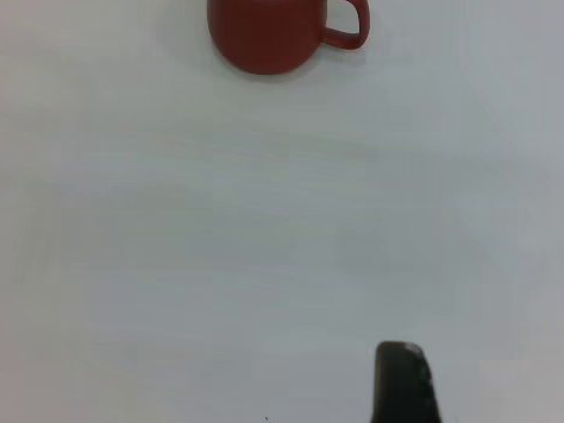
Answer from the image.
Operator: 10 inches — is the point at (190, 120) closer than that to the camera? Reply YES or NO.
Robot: NO
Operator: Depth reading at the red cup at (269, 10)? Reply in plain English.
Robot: Maybe 19.7 inches.
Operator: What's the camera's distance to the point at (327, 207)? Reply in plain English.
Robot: 20.2 inches or so.
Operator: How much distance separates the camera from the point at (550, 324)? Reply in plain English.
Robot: 18.8 inches, roughly.
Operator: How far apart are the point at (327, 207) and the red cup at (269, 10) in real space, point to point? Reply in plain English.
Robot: 5.7 inches or so.
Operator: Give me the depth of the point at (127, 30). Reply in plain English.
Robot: Close to 22.9 inches.
